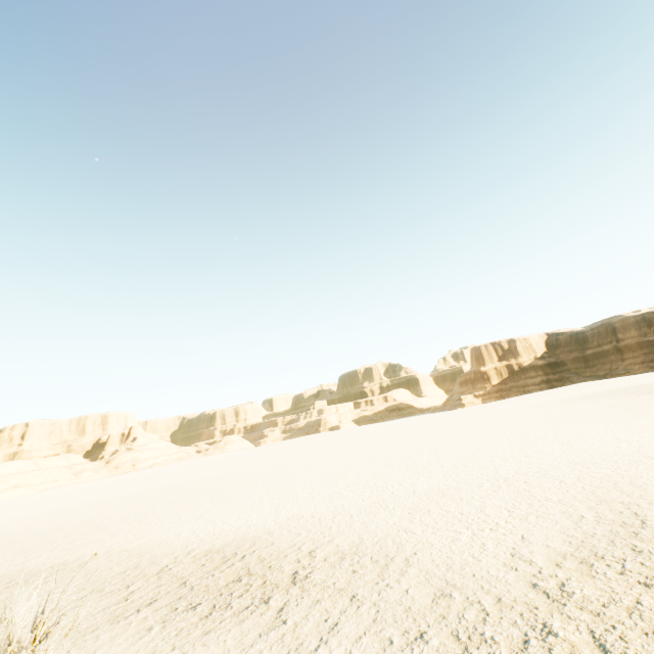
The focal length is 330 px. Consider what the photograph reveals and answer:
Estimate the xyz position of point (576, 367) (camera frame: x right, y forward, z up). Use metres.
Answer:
(59.74, 78.19, -9.65)

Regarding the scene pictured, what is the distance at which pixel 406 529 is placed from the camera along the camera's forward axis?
265 inches

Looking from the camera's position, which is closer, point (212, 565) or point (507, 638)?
point (507, 638)

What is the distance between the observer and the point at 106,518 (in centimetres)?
1641

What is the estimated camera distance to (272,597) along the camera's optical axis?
5004mm

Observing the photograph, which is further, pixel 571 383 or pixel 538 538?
pixel 571 383

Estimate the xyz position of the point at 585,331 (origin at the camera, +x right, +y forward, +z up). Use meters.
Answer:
(62.83, 79.62, -1.12)

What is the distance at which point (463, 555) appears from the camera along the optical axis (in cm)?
514

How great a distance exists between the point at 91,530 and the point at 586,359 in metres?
95.7

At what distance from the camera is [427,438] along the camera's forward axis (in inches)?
977

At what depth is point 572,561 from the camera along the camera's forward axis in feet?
14.3

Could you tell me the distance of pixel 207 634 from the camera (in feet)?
14.3

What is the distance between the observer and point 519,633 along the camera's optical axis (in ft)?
10.8

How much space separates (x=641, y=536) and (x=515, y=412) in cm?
3447

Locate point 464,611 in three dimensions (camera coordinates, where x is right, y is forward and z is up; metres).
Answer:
(1.59, 3.78, -3.29)

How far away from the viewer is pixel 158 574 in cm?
695

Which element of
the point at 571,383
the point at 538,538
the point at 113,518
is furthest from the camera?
the point at 571,383

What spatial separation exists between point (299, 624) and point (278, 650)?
469 millimetres

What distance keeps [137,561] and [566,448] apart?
13810 millimetres

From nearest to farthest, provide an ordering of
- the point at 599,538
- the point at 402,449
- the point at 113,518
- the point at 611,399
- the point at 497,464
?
the point at 599,538
the point at 497,464
the point at 113,518
the point at 402,449
the point at 611,399

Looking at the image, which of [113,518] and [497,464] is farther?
[113,518]

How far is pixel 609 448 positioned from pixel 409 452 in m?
10.3

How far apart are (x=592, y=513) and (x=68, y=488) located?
80.8 m
